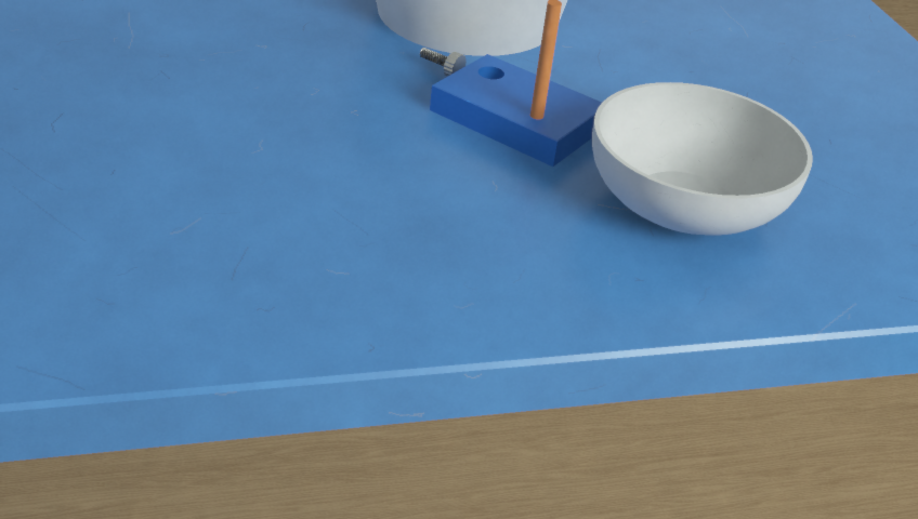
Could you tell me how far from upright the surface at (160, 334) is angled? Approximately 90 degrees.
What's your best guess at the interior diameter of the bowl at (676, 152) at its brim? Approximately 97 mm.
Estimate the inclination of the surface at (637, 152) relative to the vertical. Approximately 50 degrees.
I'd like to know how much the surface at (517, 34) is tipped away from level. Approximately 79 degrees.
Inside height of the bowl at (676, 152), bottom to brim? Approximately 36 mm.
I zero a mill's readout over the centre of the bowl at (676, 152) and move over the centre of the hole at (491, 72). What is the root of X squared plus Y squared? Approximately 131 mm.
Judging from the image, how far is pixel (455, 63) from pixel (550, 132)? Approximately 87 mm.
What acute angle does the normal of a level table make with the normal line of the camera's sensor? Approximately 53 degrees.
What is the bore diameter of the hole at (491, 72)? Approximately 15 mm.
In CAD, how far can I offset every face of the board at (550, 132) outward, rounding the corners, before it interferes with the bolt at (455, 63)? Approximately 10 mm.
